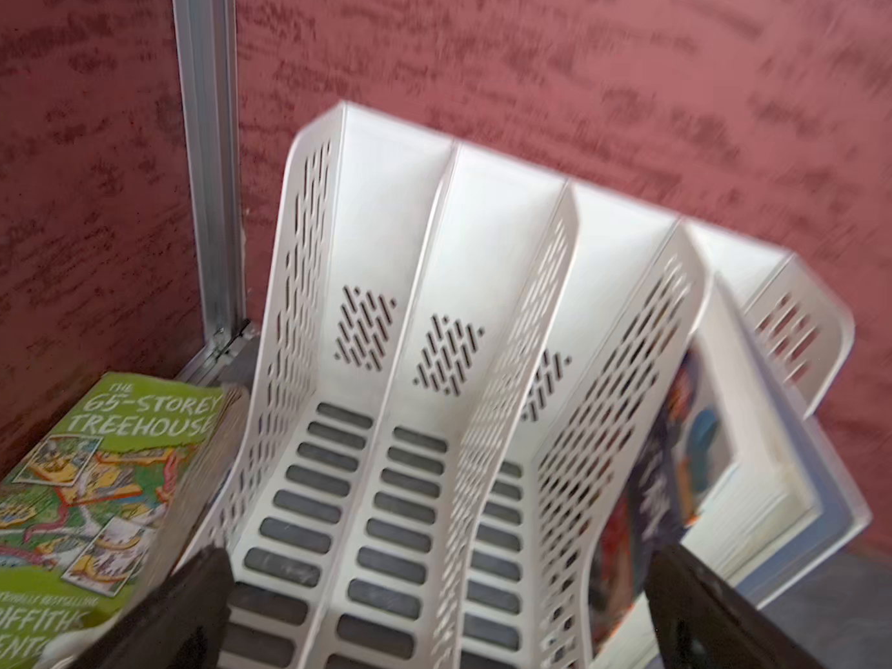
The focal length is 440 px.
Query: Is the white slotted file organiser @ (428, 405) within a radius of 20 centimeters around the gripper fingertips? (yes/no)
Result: no
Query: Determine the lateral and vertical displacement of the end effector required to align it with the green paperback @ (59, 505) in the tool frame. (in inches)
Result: left: 10, then down: 6
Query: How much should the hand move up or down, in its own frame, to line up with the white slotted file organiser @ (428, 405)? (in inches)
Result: down: 7
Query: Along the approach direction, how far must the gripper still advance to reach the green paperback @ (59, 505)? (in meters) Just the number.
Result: 0.14
